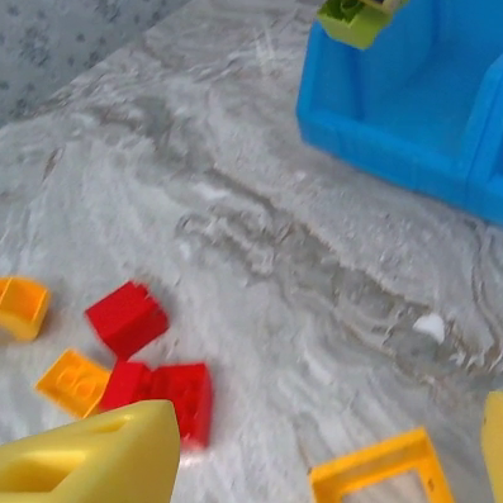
If this photo were flipped top to bottom, would the orange frame lego at pixel (x=388, y=493) appear to the left or right of the red lego at pixel (x=128, y=318)?
Answer:
right
Making a two-panel strip of the orange frame lego at pixel (x=388, y=493) and the red lego at pixel (x=128, y=318) arranged as they are in the photo, which panel goes on the left, the orange frame lego at pixel (x=388, y=493) or the red lego at pixel (x=128, y=318)?
Answer:
the red lego
One statement says the tray at pixel (x=473, y=169) is right of the image centre; another says it is left. Which should be rejected, the second or the first?
Answer:
the second
